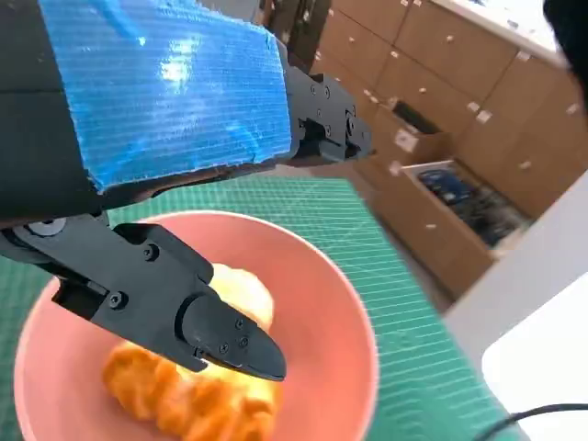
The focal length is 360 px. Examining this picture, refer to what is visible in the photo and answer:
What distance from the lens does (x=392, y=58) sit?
2.15m

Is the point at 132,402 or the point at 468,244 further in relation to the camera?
the point at 468,244

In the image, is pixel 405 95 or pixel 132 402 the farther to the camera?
pixel 405 95

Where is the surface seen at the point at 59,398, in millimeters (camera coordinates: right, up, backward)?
(-120, -90, -183)

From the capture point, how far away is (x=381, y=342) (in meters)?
0.36

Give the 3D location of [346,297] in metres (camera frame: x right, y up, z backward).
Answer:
(0.041, -0.056, -0.272)

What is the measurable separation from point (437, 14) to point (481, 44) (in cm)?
31.9

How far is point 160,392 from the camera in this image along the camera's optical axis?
0.683ft

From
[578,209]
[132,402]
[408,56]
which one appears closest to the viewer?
[132,402]

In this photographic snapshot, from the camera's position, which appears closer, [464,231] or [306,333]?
[306,333]

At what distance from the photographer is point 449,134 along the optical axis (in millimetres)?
1934

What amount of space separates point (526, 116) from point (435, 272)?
2.690 ft

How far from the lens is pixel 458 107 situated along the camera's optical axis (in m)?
1.87

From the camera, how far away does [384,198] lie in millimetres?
1841

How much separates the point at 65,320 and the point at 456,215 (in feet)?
5.29

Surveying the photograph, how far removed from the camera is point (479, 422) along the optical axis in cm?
32.2

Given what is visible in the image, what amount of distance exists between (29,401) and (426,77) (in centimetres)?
220.6

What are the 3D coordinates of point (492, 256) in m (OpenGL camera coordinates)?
(0.786, -0.133, -1.406)

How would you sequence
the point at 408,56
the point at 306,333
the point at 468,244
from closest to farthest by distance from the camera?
1. the point at 306,333
2. the point at 468,244
3. the point at 408,56

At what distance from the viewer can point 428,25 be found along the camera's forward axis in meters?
1.93

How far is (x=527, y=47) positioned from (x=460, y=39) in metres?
0.33

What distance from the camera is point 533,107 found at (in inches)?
62.58

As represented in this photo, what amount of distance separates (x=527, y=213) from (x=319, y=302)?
1768 mm
